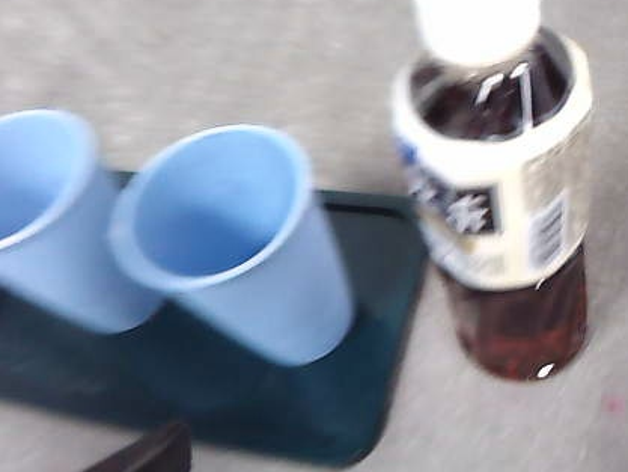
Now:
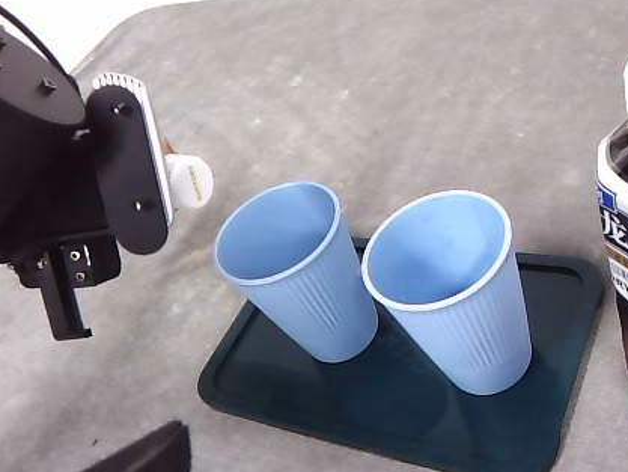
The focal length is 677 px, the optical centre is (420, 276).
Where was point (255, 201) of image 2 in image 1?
out of view
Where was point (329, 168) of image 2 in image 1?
[106, 83]
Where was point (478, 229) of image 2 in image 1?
[272, 174]
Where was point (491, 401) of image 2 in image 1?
[305, 374]
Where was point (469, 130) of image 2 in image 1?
[277, 38]
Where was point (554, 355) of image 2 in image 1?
[377, 312]
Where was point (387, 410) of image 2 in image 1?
[183, 390]
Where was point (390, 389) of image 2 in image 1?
[187, 363]
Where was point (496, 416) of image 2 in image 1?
[311, 389]
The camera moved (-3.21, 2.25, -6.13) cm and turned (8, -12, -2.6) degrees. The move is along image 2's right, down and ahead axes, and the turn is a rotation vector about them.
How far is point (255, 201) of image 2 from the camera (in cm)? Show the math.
Same point in image 1: out of view, so can't triangulate
Depth by eye ≈ 43.8 cm
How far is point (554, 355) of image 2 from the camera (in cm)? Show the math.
Same point in image 1: (377, 312)
Lens distortion: small
Corrected for the turn = (377, 312) rotated by (-8, 12, 2.6) degrees = (516, 410)
Shift in y = 410 − 355 = 55 px
Pixels from centre = 410 − 276 = 134 px
Depth = (focal length × move down − pixels from centre × move ahead) / shift = (677 × 2.25 − 134 × (-6.13)) / 55 = (1523.25 − (-821.42)) / 55 = 2344.67 / 55 = 42.6 cm
